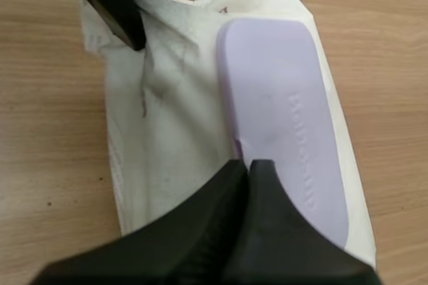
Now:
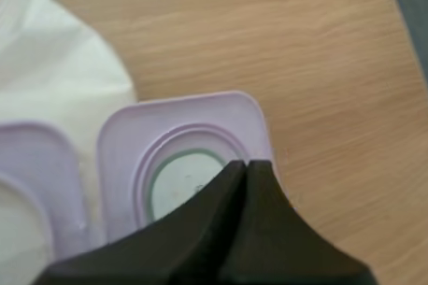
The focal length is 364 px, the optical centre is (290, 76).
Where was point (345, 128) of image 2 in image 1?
[420, 125]
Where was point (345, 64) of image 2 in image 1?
[427, 75]
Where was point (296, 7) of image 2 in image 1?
[399, 20]
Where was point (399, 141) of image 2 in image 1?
out of view
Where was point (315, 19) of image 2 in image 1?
[411, 33]
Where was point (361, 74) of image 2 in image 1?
out of view
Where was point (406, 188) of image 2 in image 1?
out of view
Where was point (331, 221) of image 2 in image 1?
[400, 194]
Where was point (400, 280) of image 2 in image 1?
out of view
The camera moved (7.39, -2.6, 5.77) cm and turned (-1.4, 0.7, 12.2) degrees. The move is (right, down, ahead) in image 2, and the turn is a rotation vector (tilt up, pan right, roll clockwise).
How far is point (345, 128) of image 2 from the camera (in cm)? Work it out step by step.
Match in image 1: (420, 125)
Lens distortion: small
With the camera's turn undone = (420, 125) rotated by (1.4, -0.7, -12.2) degrees = (421, 88)
Disparity in x = 421 - 345 = 76 px
Pixels from centre = 421 - 290 = 131 px
Depth = (focal length · move right - pixels from centre · move ahead) / disparity = (364 · 7.39 - 131 · 5.77) / 76 = (2689.96 - 755.87) / 76 = 1934.09 / 76 = 25.4 cm
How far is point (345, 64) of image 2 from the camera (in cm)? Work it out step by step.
Match in image 1: (427, 75)
Lens distortion: small
With the camera's turn undone = (427, 75) rotated by (1.4, -0.7, -12.2) degrees = (418, 38)
Disparity in x = 418 - 345 = 73 px
Pixels from centre = 418 - 290 = 128 px
Depth = (focal length · move right - pixels from centre · move ahead) / disparity = (364 · 7.39 - 128 · 5.77) / 73 = (2689.96 - 738.56) / 73 = 1951.4 / 73 = 26.7 cm
